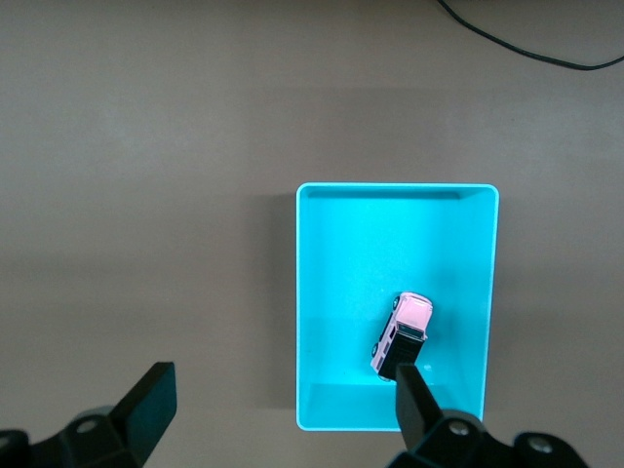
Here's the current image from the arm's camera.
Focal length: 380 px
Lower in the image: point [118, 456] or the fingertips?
point [118, 456]
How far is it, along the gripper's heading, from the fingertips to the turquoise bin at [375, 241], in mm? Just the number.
396
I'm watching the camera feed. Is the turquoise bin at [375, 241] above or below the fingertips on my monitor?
above
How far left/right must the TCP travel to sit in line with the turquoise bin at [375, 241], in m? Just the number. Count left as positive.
-0.106
